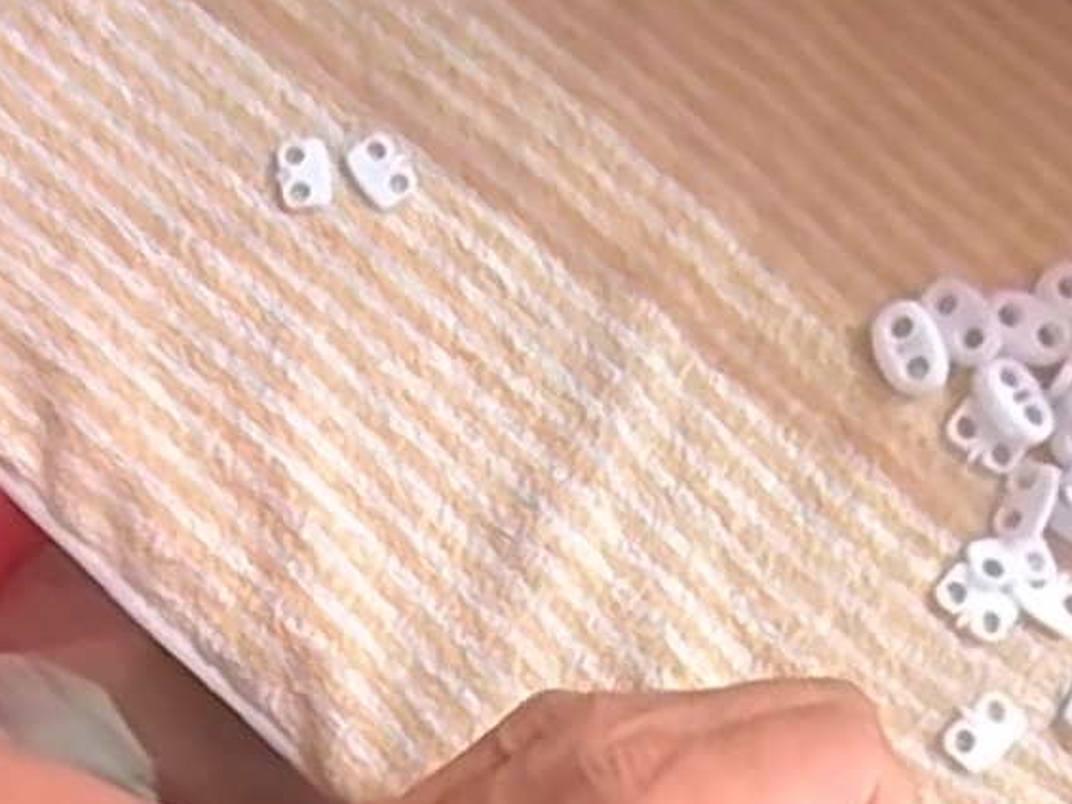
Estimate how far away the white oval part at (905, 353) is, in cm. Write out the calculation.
Edge pixels: (910, 298), (910, 396)
Physical span ~ 2.3 cm
Apparent span = 396 - 298 = 98 px
Focal length ~ 1430 px
Depth = focal length * physical span / apparent span = 1430 * 2.3 / 98 = 33.6 cm
